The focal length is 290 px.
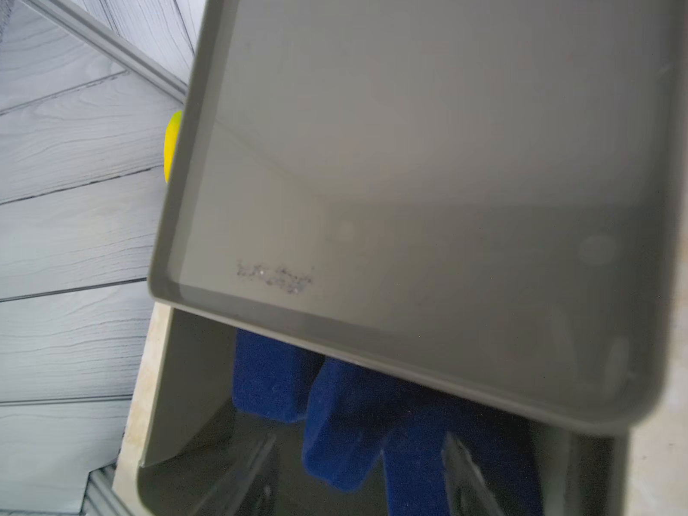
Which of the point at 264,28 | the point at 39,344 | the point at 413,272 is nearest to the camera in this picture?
the point at 413,272

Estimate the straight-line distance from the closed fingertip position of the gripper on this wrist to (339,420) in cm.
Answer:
2.0

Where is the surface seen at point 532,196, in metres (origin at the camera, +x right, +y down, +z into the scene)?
(0.048, -0.014, 0.072)

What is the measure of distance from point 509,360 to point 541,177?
0.044 m

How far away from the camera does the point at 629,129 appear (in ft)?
0.207

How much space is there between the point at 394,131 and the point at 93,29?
61.8cm

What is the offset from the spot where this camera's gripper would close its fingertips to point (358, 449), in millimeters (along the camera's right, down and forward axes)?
(-1, 15, 18)

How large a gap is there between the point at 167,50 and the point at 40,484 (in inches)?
28.00

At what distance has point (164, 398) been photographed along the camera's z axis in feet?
0.526

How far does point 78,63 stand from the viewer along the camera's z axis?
1.634 feet

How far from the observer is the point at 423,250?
8.5cm

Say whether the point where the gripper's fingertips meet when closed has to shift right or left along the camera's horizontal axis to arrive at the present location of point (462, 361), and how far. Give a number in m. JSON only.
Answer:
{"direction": "right", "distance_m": 0.025}

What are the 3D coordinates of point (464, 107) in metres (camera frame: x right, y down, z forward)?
(0.036, -0.041, 0.086)

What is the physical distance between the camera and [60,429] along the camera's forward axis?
52.0cm

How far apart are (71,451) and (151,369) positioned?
204 millimetres

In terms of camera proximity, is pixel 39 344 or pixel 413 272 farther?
pixel 39 344

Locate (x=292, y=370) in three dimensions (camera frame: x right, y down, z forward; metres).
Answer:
(-0.026, 0.054, 0.148)

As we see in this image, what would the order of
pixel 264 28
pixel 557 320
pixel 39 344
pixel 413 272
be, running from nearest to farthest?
pixel 557 320 < pixel 413 272 < pixel 264 28 < pixel 39 344

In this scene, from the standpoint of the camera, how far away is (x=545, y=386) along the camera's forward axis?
0.202ft

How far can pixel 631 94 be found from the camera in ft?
0.211

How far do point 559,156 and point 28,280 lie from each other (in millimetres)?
683

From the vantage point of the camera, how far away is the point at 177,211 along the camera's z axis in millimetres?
161

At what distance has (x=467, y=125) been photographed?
0.277 ft

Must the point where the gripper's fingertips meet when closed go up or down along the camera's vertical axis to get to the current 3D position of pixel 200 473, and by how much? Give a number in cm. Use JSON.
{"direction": "down", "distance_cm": 6.1}

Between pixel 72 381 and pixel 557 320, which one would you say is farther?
pixel 72 381

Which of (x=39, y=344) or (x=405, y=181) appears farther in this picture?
(x=39, y=344)

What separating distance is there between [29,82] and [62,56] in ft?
0.191
